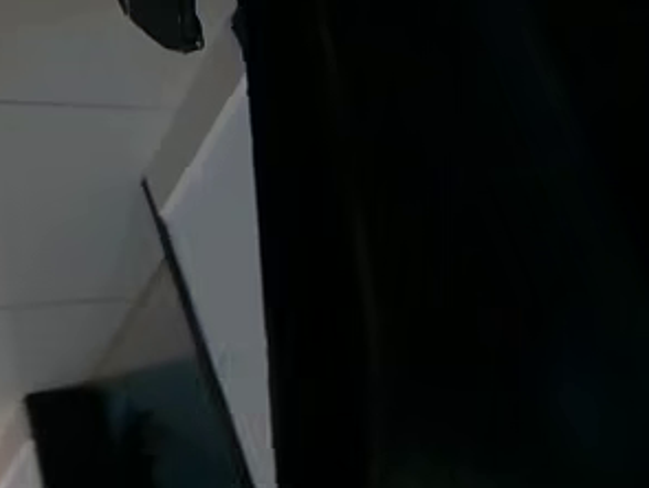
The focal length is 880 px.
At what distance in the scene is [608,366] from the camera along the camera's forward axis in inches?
1.88

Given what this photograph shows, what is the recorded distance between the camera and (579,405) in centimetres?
4.7

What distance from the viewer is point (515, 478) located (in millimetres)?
48

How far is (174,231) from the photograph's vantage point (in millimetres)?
1122

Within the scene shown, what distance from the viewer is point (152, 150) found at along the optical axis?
1.148 m

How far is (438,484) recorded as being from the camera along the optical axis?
4.9 centimetres
